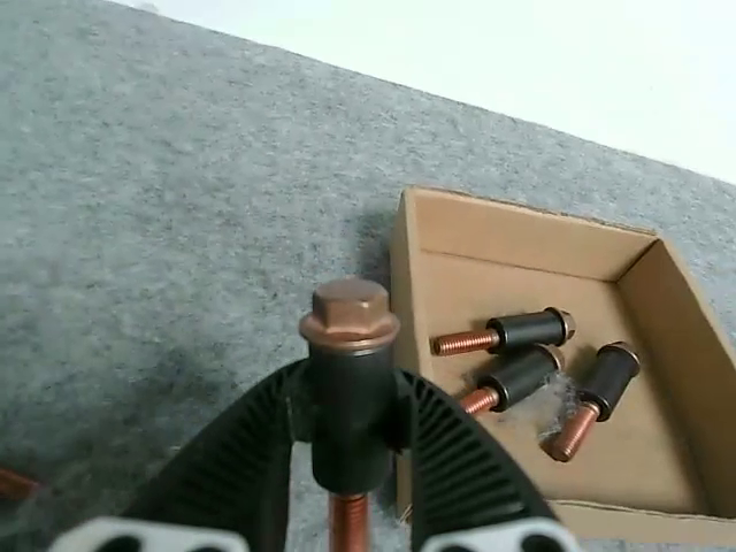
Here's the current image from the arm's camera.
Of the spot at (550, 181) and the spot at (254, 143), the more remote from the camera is the spot at (550, 181).
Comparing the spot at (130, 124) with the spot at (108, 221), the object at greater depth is the spot at (130, 124).
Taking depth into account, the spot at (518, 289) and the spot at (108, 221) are 213 mm apart.
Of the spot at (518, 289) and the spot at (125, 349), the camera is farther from the spot at (518, 289).
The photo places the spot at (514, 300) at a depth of 282 mm.
